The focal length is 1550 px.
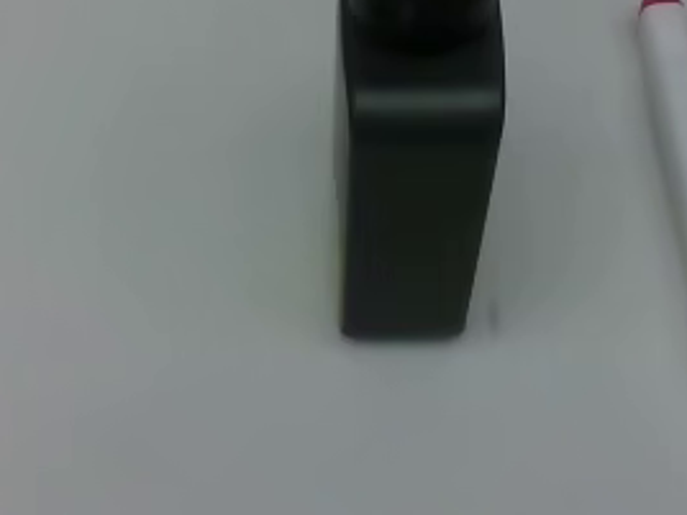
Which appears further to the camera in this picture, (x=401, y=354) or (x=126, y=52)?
(x=126, y=52)

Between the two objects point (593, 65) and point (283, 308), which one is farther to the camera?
point (593, 65)

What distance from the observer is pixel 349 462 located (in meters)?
0.397

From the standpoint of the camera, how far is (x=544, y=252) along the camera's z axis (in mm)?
433

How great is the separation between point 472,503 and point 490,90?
114 mm

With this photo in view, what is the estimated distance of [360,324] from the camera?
405 millimetres

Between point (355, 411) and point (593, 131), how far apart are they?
4.56 inches

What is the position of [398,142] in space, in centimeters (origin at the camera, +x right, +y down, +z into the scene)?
(1.2, -2.5, 33.4)

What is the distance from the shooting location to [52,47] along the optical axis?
0.466 m

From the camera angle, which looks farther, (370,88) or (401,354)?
(401,354)

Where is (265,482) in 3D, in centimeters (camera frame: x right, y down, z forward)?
(-2.0, 5.6, 39.4)

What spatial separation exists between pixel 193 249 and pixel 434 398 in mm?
79

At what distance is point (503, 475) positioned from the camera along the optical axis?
1.302 feet

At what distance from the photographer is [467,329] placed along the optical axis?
1.375 feet

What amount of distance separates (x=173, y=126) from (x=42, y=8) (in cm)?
6.2

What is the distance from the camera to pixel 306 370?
411 mm

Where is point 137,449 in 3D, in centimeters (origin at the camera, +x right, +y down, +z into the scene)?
(-5.2, 4.8, 39.7)

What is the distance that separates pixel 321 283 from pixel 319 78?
2.82 inches

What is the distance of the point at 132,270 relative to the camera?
42.5cm

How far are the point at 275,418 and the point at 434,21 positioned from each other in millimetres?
125

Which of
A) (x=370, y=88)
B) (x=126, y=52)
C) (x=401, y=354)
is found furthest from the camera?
(x=126, y=52)

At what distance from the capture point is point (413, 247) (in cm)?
37.1

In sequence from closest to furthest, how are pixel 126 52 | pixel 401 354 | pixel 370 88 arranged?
1. pixel 370 88
2. pixel 401 354
3. pixel 126 52
